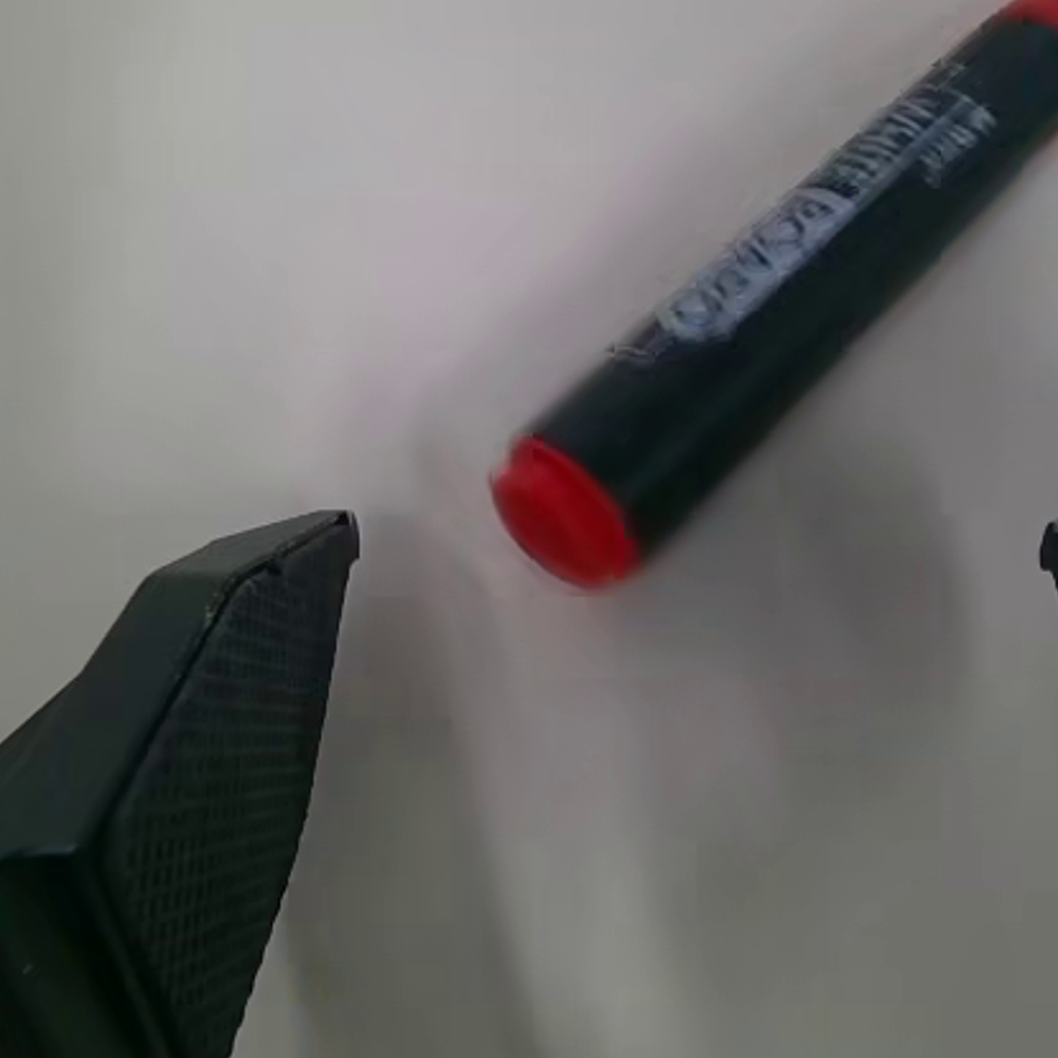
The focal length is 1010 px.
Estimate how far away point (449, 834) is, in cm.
9.8
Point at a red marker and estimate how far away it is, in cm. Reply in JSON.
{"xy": [600, 480], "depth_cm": 10.2}
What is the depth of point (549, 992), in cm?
9.4
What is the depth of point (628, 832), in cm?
10.0
